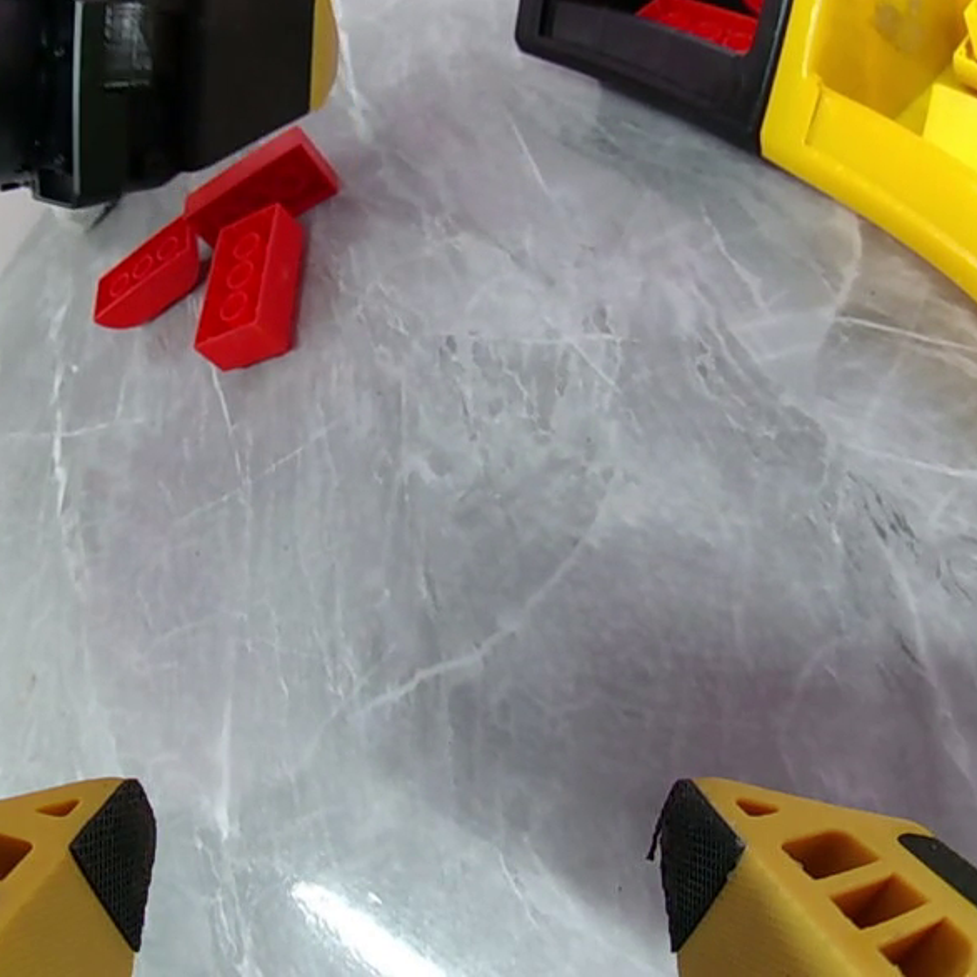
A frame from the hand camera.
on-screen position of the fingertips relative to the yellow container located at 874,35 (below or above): below
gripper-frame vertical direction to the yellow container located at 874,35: up
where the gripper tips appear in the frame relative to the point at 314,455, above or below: below
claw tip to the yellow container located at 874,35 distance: 233 millimeters
